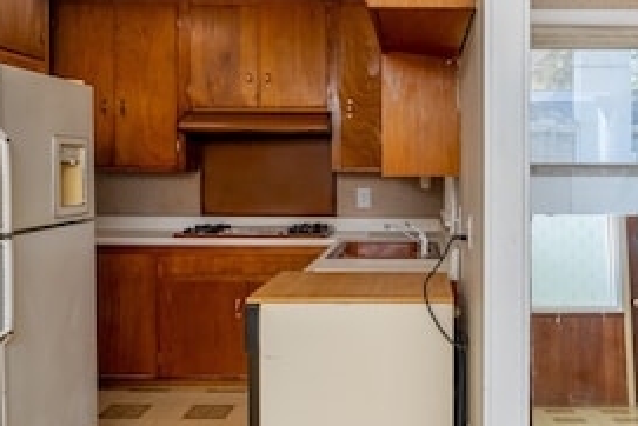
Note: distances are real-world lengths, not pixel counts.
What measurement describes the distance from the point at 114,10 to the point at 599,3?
3028 mm

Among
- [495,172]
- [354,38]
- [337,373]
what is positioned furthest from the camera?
[354,38]

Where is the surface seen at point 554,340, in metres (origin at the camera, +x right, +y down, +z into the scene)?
(1.00, 0.53, 3.22)

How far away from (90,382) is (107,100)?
6.72 ft

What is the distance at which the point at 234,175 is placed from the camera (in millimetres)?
5042

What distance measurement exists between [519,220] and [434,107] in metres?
1.11

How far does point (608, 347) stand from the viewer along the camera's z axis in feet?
10.6

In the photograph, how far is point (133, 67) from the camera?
4.68 metres

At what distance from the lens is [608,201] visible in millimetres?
3293

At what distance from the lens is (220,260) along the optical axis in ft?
15.1

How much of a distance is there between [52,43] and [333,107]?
1852 mm

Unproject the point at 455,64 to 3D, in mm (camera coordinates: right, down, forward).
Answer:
(526, -576, 2816)

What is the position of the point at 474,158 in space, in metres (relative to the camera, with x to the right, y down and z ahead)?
(0.44, -0.16, 2.08)

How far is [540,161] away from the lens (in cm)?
329

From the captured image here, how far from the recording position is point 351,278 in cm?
291

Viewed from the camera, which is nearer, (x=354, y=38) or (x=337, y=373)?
(x=337, y=373)

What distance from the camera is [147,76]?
468 centimetres

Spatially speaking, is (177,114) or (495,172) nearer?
(495,172)

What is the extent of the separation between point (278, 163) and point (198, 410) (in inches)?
66.5

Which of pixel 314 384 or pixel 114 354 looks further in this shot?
pixel 114 354

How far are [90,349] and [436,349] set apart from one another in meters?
1.61

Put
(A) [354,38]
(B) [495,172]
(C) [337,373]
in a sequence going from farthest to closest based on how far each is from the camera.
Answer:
(A) [354,38] → (C) [337,373] → (B) [495,172]

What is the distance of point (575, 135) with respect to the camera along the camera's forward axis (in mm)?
3260
